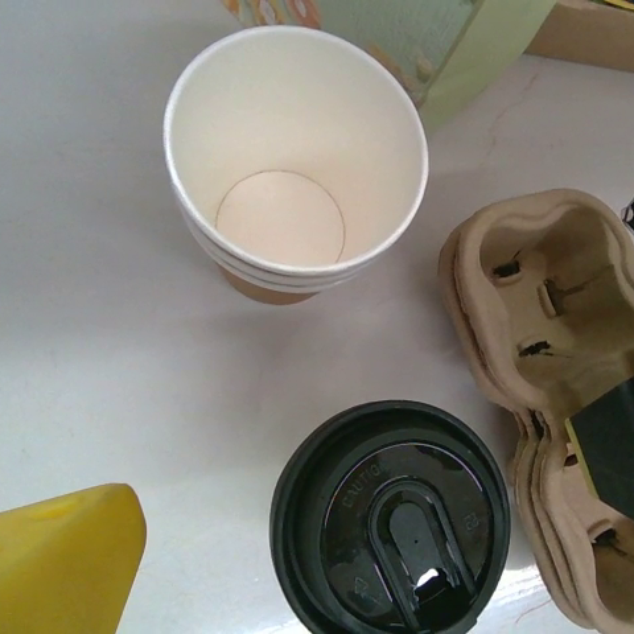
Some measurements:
If the photo is revealed on screen with an upward wipe, which of the open lidless brown cup or the pulp cup carrier shows up first? Answer: The pulp cup carrier
Suppose the open lidless brown cup and the takeout coffee were aligned directly in front of the lens, one behind the other. Which would be hidden, the takeout coffee or the open lidless brown cup? Answer: The open lidless brown cup
If this photo were flipped top to bottom, would the takeout coffee appear to the right or left of the pulp cup carrier? Answer: Left
Suppose the open lidless brown cup stays put and the pulp cup carrier is blown away from it. Would the pulp cup carrier drift to the right in the photo? Answer: Yes
Would a depth camera at this viewpoint give the open lidless brown cup a greater depth reading than the takeout coffee? Answer: Yes
In a mirror-image copy of this photo, is the open lidless brown cup to the right or left of the takeout coffee? Answer: Right
